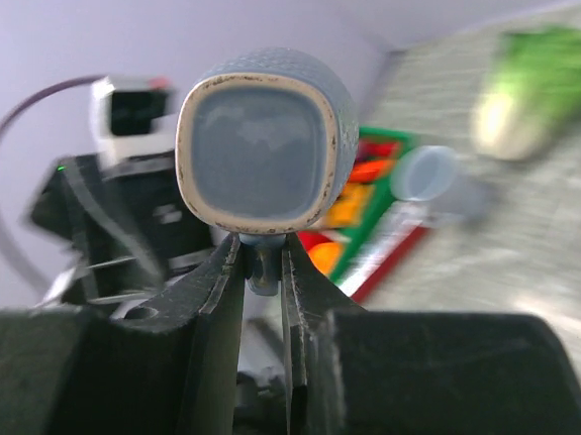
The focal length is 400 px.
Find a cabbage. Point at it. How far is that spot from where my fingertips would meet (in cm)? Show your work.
Where the fingertips would meet: at (263, 239), depth ≈ 14.9 cm
Cabbage: at (538, 87), depth ≈ 47.6 cm
Forward = object depth − fingertip depth = 47.6 − 14.9 = 32.7 cm
Right of the fingertips ≈ 32.1 cm
Down from the fingertips ≈ -14.4 cm
Total distance = √(forward² + right² + down²) = √(32.7² + 32.1² + (-14.4)²) = 48.0 cm
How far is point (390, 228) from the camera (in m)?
0.637
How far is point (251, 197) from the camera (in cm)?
10.6
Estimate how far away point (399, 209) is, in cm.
64.4
